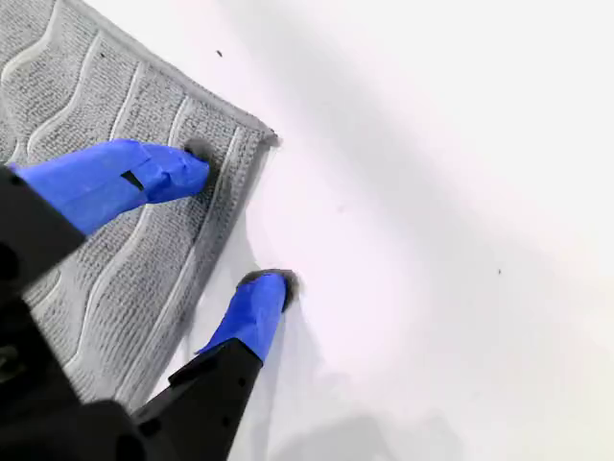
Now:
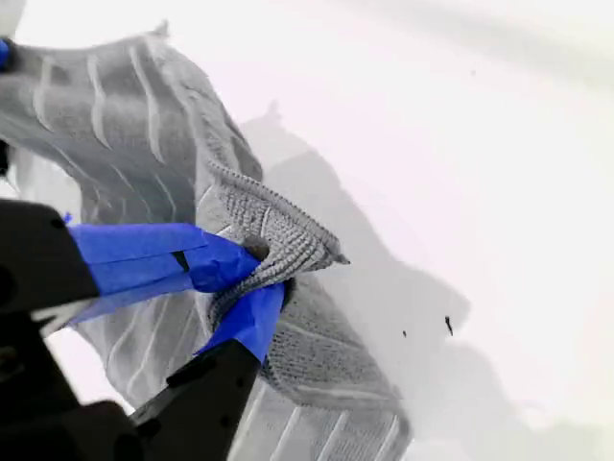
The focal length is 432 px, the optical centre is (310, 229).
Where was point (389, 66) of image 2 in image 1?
out of view
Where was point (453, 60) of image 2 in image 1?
out of view
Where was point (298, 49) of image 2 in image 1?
out of view
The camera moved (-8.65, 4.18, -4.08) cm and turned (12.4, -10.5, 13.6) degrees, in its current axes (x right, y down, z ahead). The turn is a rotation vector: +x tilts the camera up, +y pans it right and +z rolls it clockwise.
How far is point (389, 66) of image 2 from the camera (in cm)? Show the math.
Same point in image 1: out of view, so can't triangulate
Estimated depth ≈ 22.1 cm
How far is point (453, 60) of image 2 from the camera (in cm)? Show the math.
Same point in image 1: out of view, so can't triangulate
Estimated depth ≈ 20.4 cm
